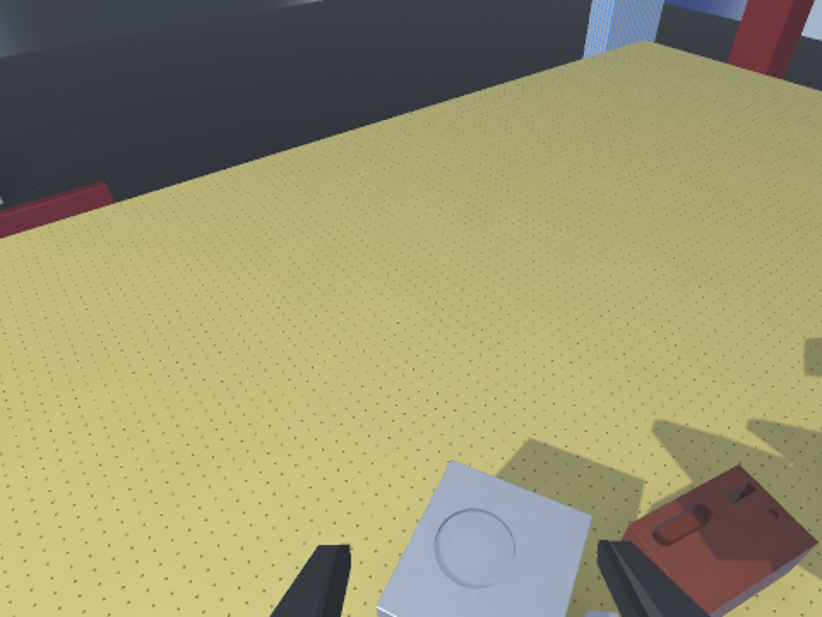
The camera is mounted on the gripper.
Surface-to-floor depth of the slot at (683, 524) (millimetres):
8 mm
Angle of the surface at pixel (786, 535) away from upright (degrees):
90 degrees
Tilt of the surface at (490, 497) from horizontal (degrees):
0 degrees
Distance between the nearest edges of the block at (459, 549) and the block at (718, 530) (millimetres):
31 mm
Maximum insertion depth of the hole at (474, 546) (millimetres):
3 mm
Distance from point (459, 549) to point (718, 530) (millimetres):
146 mm
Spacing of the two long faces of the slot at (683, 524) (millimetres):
11 mm
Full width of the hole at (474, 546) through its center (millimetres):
38 mm
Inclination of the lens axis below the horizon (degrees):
42 degrees
